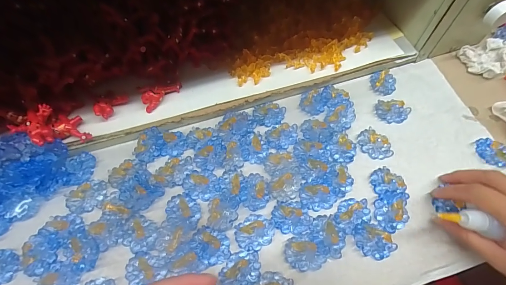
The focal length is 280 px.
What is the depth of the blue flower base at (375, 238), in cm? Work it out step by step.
Edge pixels: (356, 225), (395, 250)
Physical span ~ 4.2 cm
Apparent span = sqrt((395 - 356)**2 + (250 - 225)**2) = 46 px
Depth = focal length * physical span / apparent span = 280 * 4.2 / 46 = 25.6 cm
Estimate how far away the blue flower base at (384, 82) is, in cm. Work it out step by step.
Edge pixels: (369, 82), (396, 82)
Physical span ~ 3.3 cm
Apparent span = 396 - 369 = 27 px
Depth = focal length * physical span / apparent span = 280 * 3.3 / 27 = 34.2 cm
